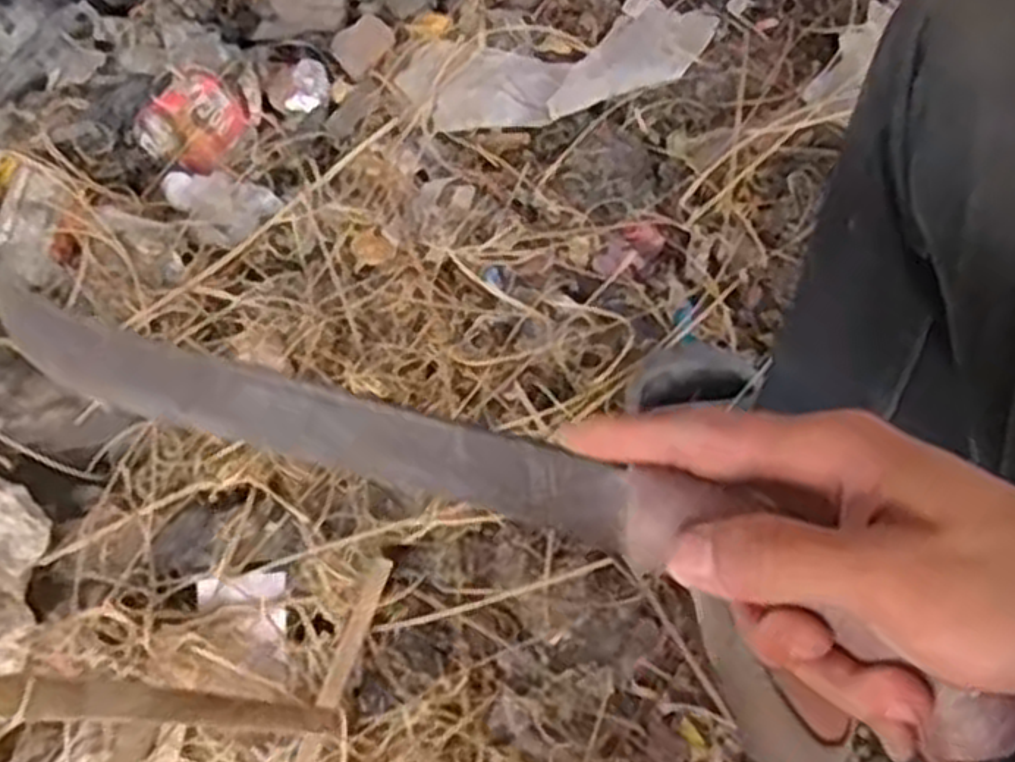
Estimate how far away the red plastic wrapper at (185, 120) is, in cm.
104.3
